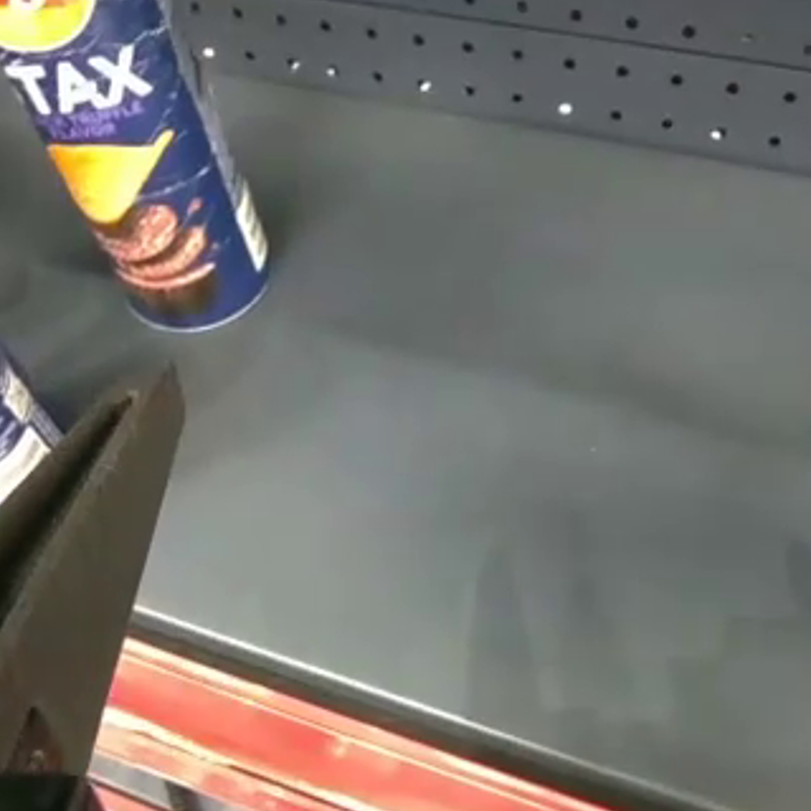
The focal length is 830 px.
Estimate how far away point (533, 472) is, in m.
0.303
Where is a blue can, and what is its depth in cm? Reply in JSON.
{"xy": [95, 89], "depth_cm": 24.9}
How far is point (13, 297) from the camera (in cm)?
36.1
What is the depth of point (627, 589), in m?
0.278
